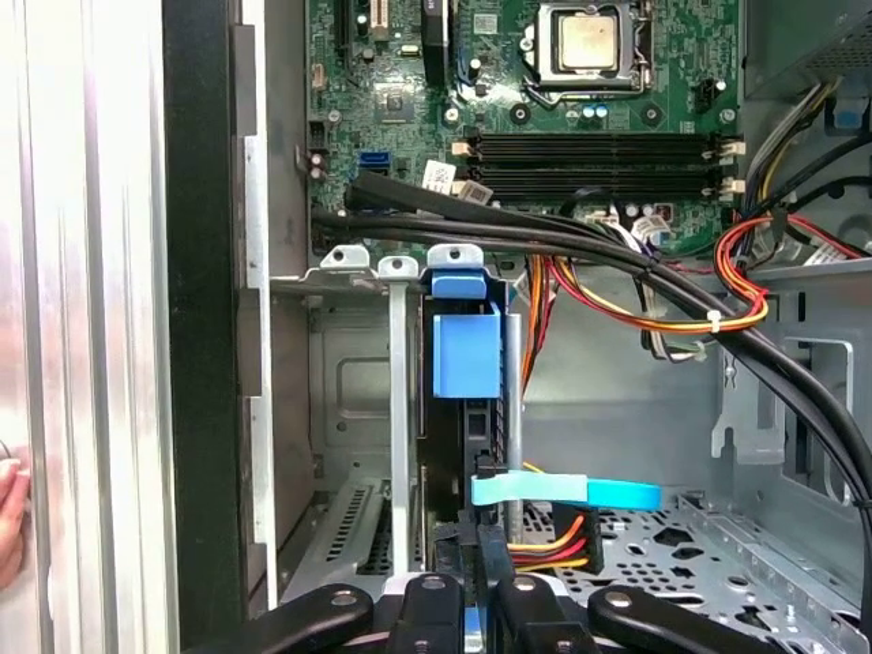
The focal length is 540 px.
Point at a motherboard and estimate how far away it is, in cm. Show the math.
Location: (542, 101)
Edge pixels: (309, 126), (737, 126)
Size in the image = 737 − 309 = 428 px
True size ≈ 24.3 cm
Depth = focal length × true size ÷ size in the image = 540 × 24.3 ÷ 428 = 30.7 cm
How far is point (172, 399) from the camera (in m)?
0.152
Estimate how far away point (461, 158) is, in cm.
30.3
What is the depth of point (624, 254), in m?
0.247
